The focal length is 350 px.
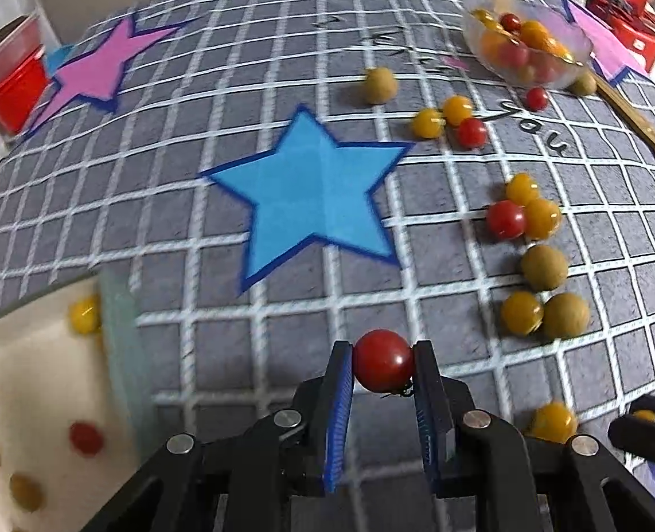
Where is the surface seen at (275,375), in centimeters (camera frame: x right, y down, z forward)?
(-2.7, 5.3, 16.6)

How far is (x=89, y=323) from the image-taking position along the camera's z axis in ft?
0.548

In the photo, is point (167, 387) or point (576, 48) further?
point (576, 48)

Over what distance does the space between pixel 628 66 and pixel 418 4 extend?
268 millimetres

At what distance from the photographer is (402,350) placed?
11.3cm

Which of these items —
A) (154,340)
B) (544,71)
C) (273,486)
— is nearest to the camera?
(273,486)

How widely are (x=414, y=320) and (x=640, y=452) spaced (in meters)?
0.132

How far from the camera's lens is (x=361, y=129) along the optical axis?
0.223 m

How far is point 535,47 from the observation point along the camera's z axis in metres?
0.205

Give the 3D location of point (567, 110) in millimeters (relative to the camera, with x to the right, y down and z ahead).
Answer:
(200, -136, 230)

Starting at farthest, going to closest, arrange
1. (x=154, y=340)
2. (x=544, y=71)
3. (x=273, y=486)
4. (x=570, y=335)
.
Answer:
(x=544, y=71)
(x=154, y=340)
(x=570, y=335)
(x=273, y=486)

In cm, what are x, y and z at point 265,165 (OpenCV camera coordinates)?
(-4.0, -6.2, 21.5)

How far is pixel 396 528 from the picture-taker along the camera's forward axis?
0.132 metres

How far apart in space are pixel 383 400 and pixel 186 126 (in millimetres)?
226

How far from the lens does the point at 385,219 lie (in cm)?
19.5

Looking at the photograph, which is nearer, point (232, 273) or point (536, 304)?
point (536, 304)

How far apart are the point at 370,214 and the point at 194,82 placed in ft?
0.652

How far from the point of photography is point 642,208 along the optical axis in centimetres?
19.0

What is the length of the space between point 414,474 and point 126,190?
0.810 feet

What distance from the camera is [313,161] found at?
0.214m

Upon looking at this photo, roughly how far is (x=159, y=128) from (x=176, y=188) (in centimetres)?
6.9

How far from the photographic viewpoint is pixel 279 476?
65 mm

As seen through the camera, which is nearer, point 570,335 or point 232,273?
point 570,335
